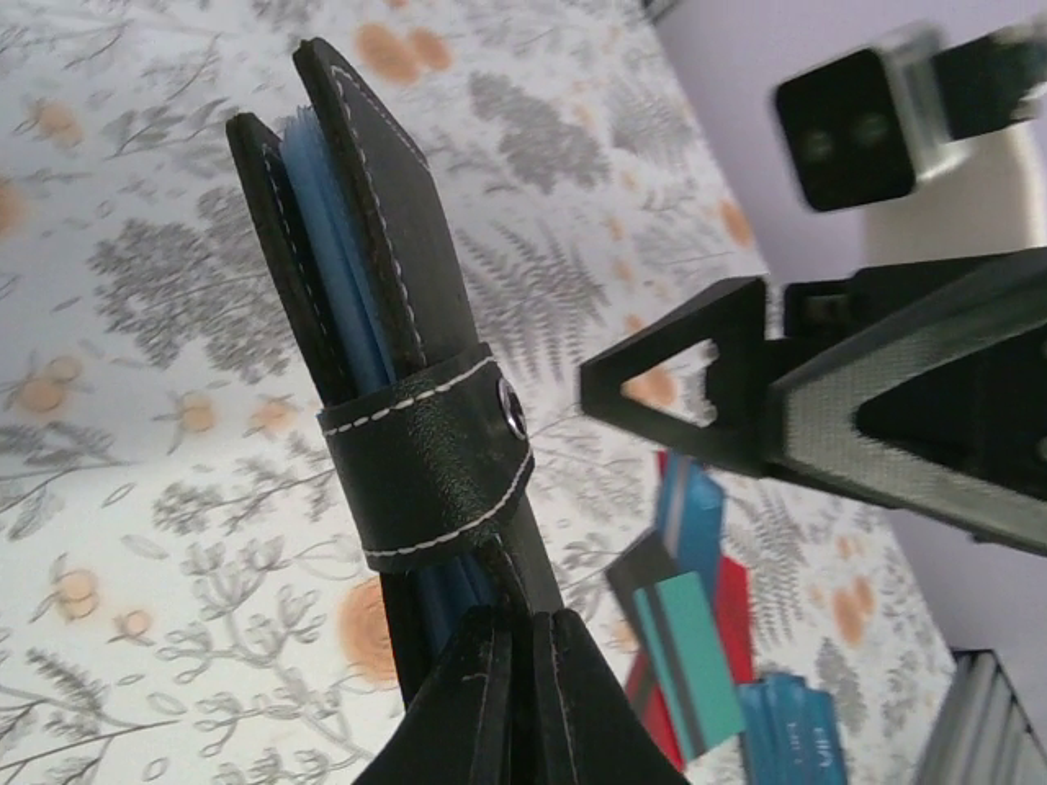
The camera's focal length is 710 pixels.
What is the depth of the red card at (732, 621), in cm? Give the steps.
Physical size ≈ 7.1 cm
Endpoints: (729, 558), (736, 682)
Size in pixels = √((736 − 729)² + (682 − 558)²) = 124 px
Distance from the camera = focal length × physical size ÷ size in pixels = 710 × 7.1 ÷ 124 = 40.7 cm
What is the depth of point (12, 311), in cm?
22.2
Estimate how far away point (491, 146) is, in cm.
43.0
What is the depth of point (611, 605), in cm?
35.3
